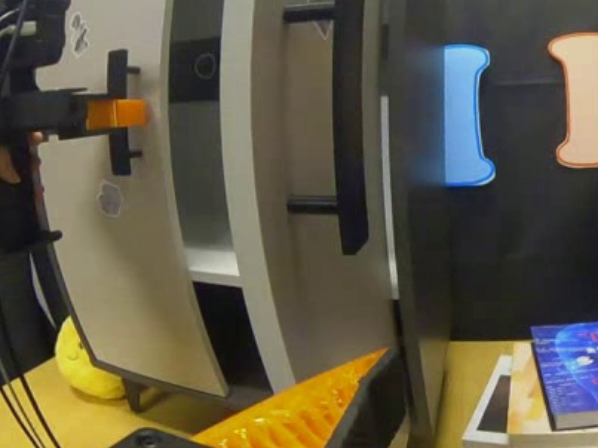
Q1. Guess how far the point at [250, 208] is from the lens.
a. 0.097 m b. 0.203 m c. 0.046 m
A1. b. 0.203 m

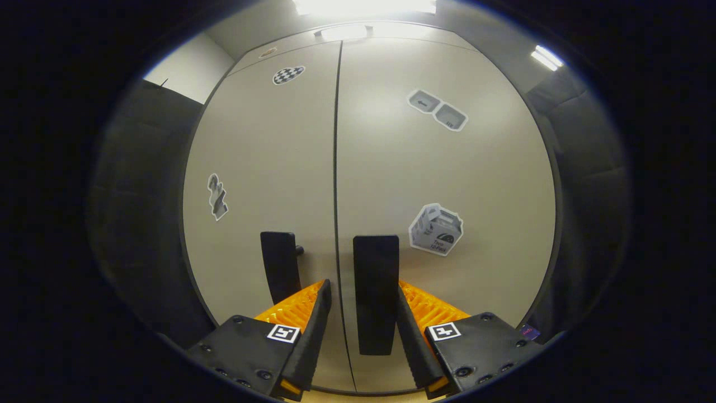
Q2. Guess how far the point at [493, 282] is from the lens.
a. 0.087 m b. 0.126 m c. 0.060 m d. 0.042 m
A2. b. 0.126 m

